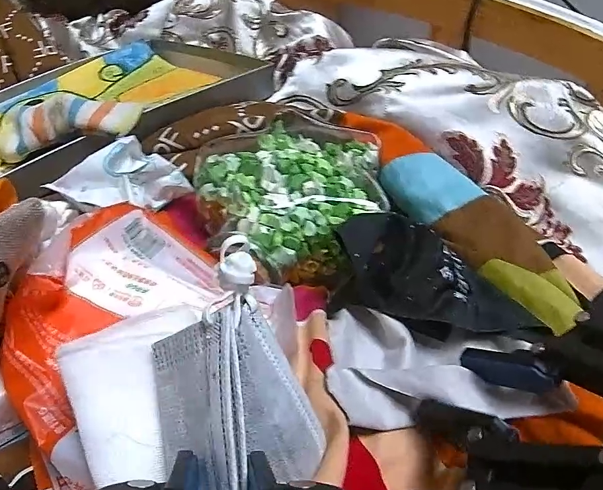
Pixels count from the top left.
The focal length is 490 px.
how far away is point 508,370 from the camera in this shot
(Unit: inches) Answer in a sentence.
In camera coordinates, point 508,370 has a depth of 8.7 in.
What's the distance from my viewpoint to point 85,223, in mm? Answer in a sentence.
In camera coordinates, point 85,223 has a depth of 248 mm.
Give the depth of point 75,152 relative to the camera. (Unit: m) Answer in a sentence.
In this image, the depth of point 75,152 is roughly 0.364 m.
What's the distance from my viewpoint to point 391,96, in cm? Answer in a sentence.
The distance between the lens and point 391,96 is 42.9 cm.
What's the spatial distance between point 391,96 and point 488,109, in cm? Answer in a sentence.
The distance from point 391,96 to point 488,109 is 8.6 cm.
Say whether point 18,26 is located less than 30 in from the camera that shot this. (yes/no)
Yes.
